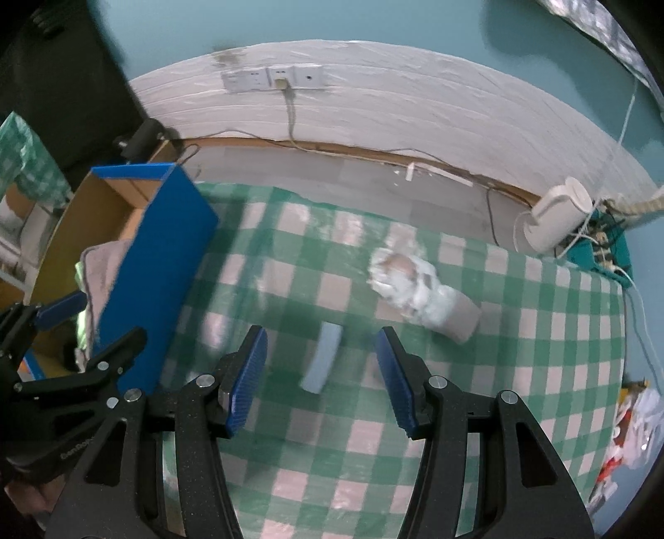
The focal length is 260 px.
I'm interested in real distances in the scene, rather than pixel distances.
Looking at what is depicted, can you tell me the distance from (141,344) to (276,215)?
199 millimetres

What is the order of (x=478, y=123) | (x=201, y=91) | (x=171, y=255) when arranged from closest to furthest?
(x=171, y=255), (x=478, y=123), (x=201, y=91)

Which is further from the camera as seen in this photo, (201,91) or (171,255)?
(201,91)

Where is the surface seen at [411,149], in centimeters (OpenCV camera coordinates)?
(29.0, -38.6, 72.7)

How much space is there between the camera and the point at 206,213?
28.2cm

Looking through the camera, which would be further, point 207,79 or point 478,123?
point 207,79

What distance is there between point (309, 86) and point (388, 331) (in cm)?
75.6

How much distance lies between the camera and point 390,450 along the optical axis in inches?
7.91

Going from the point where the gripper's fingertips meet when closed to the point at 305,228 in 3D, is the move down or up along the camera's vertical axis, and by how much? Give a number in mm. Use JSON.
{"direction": "up", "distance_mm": 80}

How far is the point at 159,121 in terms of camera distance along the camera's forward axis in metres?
0.84

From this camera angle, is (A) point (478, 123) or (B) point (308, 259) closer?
(B) point (308, 259)

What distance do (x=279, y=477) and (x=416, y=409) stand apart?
21.5 cm

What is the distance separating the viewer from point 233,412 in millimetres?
67

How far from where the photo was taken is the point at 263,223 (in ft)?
0.93

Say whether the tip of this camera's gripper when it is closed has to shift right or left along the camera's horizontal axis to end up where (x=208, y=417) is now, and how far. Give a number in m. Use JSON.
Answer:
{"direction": "left", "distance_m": 0.035}

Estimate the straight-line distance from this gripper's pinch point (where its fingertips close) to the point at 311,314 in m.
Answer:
0.12

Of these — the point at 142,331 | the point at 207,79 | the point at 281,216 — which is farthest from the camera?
the point at 207,79

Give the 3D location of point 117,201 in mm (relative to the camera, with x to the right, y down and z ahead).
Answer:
(-347, -114, 323)

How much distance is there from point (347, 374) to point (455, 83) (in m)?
0.70

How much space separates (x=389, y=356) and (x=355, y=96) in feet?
2.43

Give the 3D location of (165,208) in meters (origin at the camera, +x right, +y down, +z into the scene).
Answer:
(-0.152, -0.059, 0.211)

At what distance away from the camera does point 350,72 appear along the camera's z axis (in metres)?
0.54

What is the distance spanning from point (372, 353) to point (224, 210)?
24.9 cm

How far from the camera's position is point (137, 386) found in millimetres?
200

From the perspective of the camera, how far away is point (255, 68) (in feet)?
1.88

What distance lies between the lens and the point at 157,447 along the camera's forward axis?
0.183ft

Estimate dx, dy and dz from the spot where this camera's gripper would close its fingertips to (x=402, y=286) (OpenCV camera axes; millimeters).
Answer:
(69, -21, 84)
